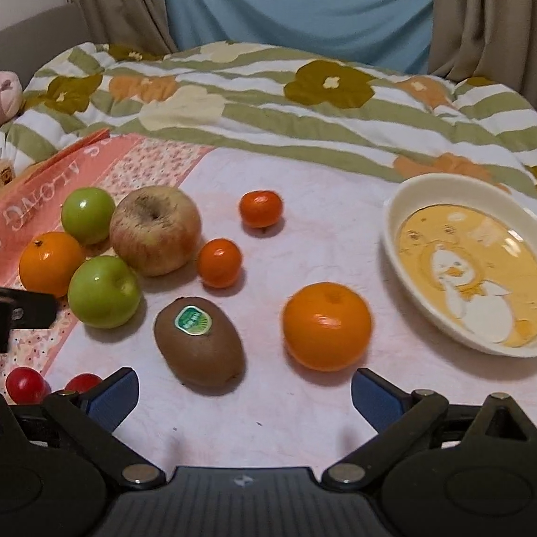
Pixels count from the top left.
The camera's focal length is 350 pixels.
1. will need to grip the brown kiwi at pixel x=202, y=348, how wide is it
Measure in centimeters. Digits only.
4.7
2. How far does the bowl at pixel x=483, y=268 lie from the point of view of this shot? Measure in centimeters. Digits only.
25.5
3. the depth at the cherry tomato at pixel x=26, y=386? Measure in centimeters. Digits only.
20.8
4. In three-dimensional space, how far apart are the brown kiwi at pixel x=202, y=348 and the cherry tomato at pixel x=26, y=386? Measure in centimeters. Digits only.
13.3
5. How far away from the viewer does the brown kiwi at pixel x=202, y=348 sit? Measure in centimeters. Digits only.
20.5
